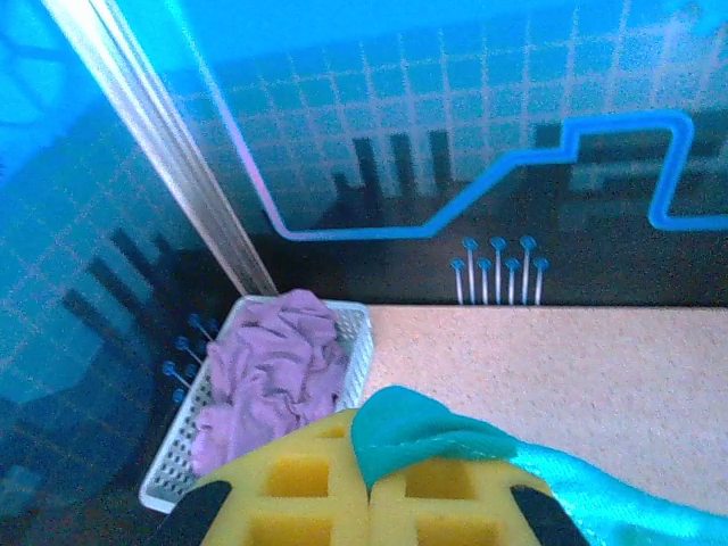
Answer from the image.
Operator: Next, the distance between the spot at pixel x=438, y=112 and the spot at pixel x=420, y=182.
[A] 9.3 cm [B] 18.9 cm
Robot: [A]
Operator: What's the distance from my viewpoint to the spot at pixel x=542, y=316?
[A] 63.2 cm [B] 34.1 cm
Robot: [A]
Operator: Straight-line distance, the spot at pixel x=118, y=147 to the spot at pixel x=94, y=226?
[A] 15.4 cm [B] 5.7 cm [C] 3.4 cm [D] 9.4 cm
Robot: [D]
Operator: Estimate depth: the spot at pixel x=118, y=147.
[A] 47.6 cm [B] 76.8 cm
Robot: [A]
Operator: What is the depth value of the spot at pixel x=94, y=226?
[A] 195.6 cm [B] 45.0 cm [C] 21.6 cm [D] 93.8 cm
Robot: [B]
